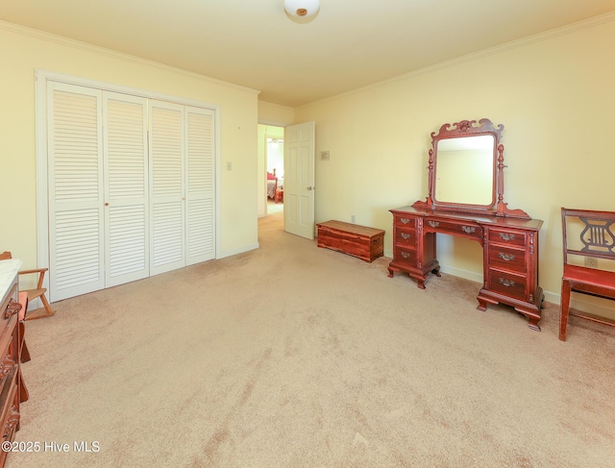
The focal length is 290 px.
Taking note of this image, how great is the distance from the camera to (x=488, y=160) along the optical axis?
3055 mm

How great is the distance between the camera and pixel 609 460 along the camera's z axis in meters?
1.27

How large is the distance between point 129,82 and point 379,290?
140 inches

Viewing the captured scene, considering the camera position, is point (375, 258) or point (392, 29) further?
point (375, 258)

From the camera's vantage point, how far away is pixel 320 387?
1.71 m

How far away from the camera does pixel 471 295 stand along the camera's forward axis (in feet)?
9.78

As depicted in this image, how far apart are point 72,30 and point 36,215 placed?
172 cm

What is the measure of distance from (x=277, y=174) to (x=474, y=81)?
9.54m

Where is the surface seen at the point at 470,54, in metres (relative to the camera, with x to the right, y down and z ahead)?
(1.76, -1.94, 3.10)

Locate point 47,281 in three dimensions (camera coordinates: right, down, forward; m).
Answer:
(-2.52, 0.46, 2.77)

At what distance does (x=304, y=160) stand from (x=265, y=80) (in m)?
1.61

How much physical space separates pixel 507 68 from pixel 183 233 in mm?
4157

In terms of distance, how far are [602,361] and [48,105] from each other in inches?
193

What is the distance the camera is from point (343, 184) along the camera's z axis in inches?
191

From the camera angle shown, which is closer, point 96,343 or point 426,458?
point 426,458

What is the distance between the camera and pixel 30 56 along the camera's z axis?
101 inches

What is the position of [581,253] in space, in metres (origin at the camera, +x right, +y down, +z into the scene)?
(2.27, 0.16, 2.37)

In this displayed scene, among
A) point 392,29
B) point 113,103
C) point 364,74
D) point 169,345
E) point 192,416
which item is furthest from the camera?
point 364,74

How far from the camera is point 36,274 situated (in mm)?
2709

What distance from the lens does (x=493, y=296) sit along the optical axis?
8.57 ft

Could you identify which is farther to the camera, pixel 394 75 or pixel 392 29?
pixel 394 75

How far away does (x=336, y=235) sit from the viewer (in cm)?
454

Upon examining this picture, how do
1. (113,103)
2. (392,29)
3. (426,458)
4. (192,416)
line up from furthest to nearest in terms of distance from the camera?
(113,103), (392,29), (192,416), (426,458)
